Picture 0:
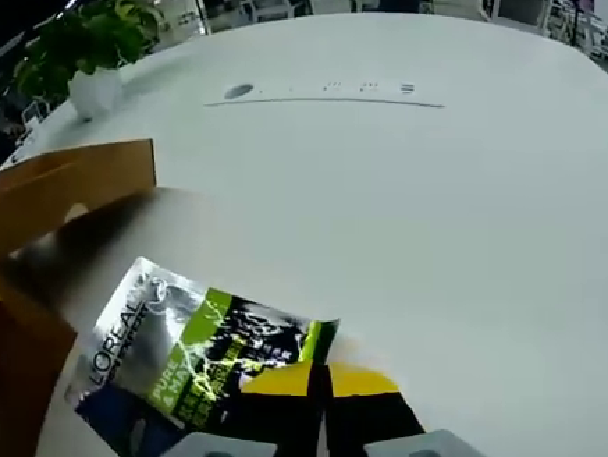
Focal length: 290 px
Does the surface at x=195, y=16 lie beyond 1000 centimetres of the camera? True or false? False
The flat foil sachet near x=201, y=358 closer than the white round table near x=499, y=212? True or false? True
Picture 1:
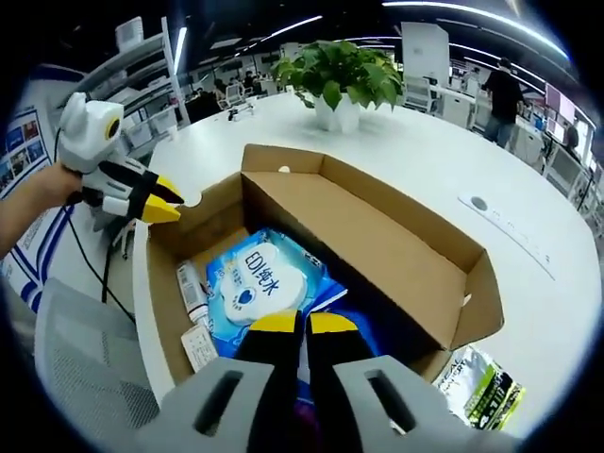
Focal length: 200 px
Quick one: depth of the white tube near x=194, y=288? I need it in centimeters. It's roughly 20.1 centimetres from the lens.
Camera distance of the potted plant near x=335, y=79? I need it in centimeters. Approximately 40.3 centimetres.
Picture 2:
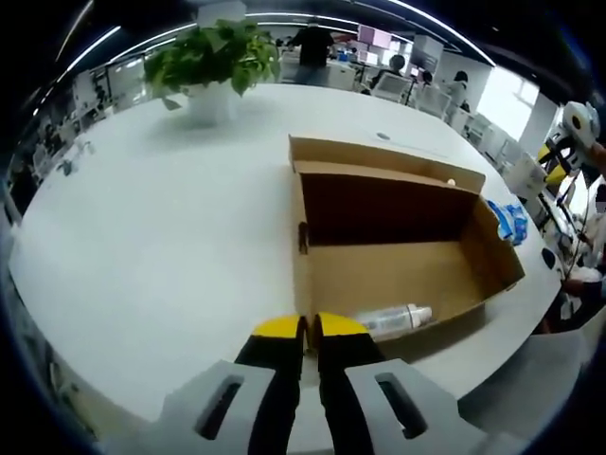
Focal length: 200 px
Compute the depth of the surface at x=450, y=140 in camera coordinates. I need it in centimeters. I'd estimate 67.3 centimetres.
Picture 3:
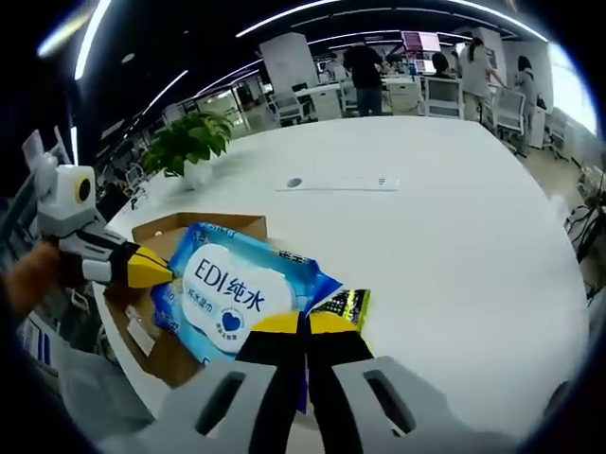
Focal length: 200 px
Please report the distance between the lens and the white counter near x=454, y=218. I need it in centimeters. It's 27.3 centimetres away.
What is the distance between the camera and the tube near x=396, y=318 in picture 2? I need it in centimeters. It's about 16.7 centimetres away.
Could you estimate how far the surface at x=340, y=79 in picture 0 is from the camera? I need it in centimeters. Somewhere near 31.9 centimetres.
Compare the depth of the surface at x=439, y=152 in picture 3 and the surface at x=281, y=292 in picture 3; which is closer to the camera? The surface at x=281, y=292 in picture 3, by the look of it.
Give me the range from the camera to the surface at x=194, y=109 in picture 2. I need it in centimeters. About 39.8 centimetres.
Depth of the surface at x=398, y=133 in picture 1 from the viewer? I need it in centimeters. Maybe 52.3 centimetres.
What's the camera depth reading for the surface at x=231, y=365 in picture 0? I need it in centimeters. Depth: 12.8 centimetres.
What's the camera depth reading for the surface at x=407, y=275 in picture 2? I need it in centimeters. Looks like 23.0 centimetres.
